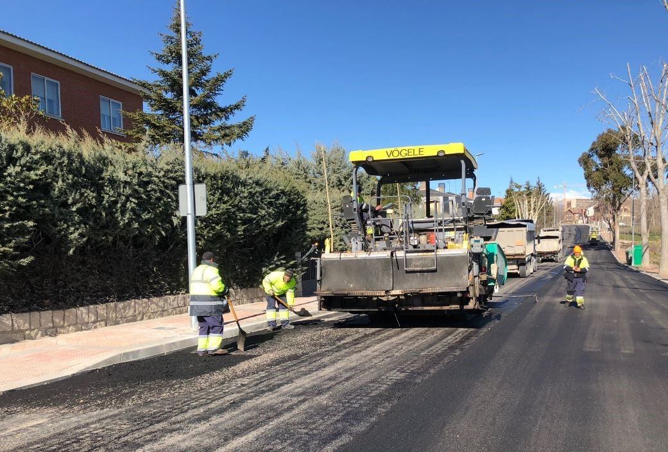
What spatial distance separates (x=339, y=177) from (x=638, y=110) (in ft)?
49.4

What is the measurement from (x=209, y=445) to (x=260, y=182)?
31.3 feet

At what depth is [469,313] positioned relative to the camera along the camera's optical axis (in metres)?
11.1

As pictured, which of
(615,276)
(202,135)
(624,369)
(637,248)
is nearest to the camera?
(624,369)

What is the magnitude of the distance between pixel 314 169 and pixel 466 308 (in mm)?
18603

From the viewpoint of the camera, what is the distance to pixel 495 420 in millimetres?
4633

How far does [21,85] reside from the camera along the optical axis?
56.2ft

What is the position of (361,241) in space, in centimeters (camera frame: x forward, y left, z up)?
(996, -51, -28)

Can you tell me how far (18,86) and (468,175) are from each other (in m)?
14.6

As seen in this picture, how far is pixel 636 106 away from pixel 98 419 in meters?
28.6

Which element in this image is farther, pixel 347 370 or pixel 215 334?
pixel 215 334

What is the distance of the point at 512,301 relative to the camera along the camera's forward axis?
46.5ft

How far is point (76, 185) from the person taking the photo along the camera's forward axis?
29.1ft

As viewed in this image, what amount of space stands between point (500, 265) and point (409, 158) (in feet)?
20.4

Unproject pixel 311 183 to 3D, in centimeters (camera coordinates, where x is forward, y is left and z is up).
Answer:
(2603, 108, 202)

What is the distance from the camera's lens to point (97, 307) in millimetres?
9797

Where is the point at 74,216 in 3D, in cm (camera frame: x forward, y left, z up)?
(883, 423, 15)

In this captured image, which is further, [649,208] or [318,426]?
[649,208]

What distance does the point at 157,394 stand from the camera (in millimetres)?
5719

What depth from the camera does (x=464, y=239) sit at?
942 centimetres

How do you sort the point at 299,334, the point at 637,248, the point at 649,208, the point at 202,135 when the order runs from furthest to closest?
the point at 649,208 > the point at 637,248 > the point at 202,135 > the point at 299,334

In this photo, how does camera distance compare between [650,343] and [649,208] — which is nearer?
[650,343]

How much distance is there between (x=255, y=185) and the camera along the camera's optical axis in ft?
42.5
